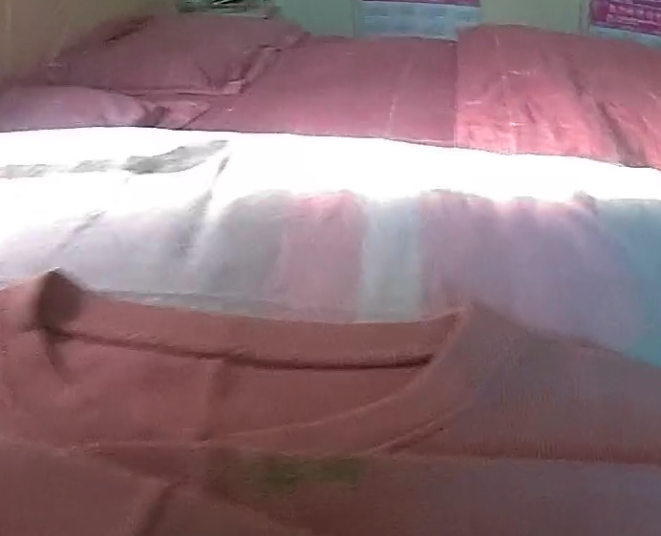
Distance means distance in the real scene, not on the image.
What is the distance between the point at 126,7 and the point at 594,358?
73.59 inches

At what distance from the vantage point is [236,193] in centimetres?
36.6

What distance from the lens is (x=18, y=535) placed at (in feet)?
0.580

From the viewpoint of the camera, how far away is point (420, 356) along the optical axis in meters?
0.253

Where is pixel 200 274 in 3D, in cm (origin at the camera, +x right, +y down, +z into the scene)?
(-5.7, 0.2, 30.9)

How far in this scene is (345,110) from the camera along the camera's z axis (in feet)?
4.110

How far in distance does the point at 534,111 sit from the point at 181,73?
70.3cm

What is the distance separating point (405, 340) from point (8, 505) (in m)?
0.151

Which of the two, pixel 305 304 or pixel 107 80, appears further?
pixel 107 80

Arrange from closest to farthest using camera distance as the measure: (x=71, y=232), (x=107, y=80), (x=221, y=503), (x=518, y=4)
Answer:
(x=221, y=503) → (x=71, y=232) → (x=107, y=80) → (x=518, y=4)

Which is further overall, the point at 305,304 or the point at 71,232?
the point at 71,232

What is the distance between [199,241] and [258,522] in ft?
0.563

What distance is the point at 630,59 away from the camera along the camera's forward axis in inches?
58.54

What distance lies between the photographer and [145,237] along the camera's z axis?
335 millimetres

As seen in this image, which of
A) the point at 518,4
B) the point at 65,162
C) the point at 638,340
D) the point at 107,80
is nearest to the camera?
the point at 638,340

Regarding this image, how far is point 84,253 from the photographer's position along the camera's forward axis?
32.7 centimetres

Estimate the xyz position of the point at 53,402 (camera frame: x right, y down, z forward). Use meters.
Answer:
(-0.099, 0.045, 0.238)

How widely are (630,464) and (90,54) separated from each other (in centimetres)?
155.2

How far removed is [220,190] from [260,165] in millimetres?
32

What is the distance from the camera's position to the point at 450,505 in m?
0.195

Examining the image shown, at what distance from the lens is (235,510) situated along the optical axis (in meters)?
0.188

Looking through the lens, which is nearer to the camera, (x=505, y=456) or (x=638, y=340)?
(x=505, y=456)

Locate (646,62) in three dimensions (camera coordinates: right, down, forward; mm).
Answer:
(711, -498, 1482)
